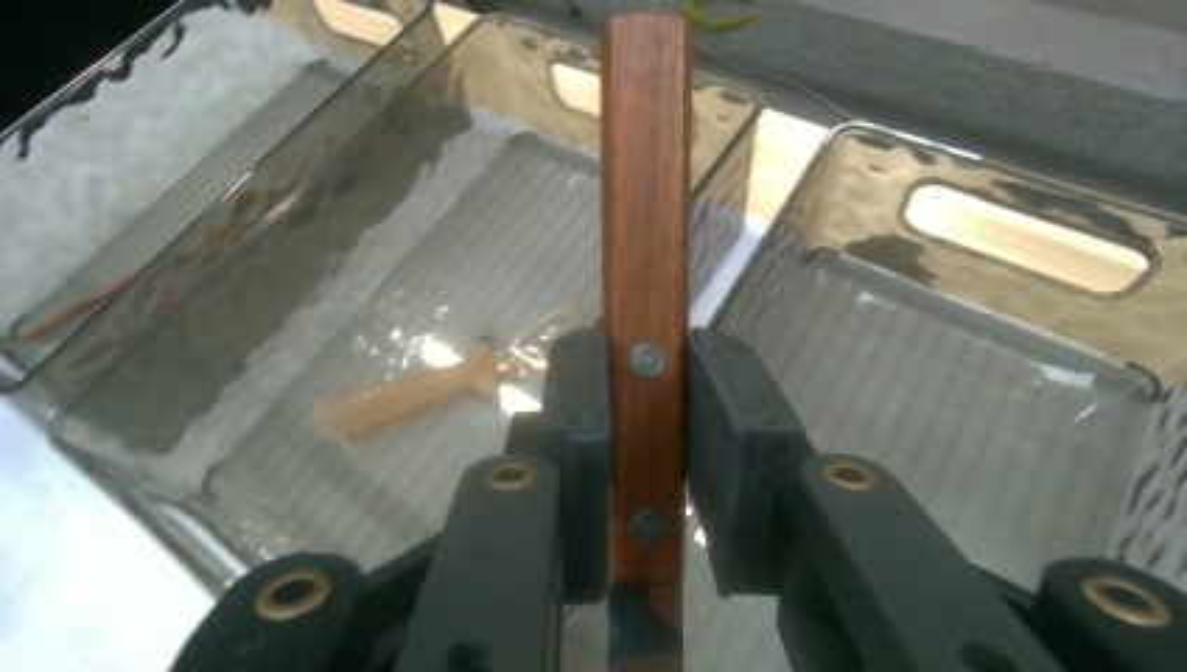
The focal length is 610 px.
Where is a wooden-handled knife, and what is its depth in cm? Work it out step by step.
Location: (645, 197)
Opposite edges: (608, 343), (687, 343)
Apparent span = 687 - 608 = 79 px
Real span ≈ 1.1 cm
Depth = focal length · real span / apparent span = 610 · 1.1 / 79 = 8.5 cm
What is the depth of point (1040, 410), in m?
0.249
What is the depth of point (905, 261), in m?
0.278
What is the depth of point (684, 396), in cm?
8.8
